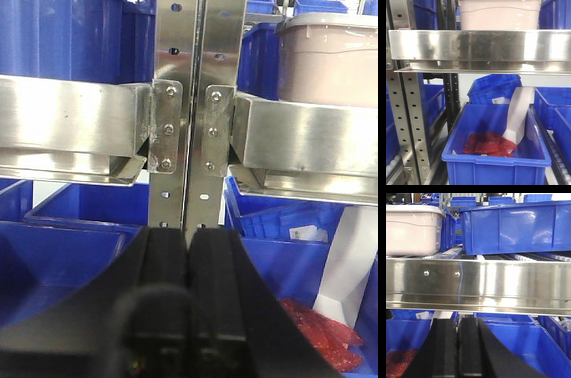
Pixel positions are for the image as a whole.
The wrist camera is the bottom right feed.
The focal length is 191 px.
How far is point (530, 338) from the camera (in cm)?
89.8
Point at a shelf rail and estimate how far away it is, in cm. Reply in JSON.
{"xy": [455, 281], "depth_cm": 35.4}
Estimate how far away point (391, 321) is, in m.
0.927
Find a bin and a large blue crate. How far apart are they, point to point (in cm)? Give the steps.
Bin: pixel (395, 229), depth ≈ 59.2 cm
Large blue crate: pixel (520, 227), depth ≈ 67.0 cm
Gap in the image plane ≈ 41.3 cm
Depth gap = 67.0 - 59.2 = 7.8 cm
Distance = sqrt(gap in the image plane^2 + depth gap^2) = sqrt(41.3^2 + 7.8^2) = 42.0 cm
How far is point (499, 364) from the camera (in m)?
0.071
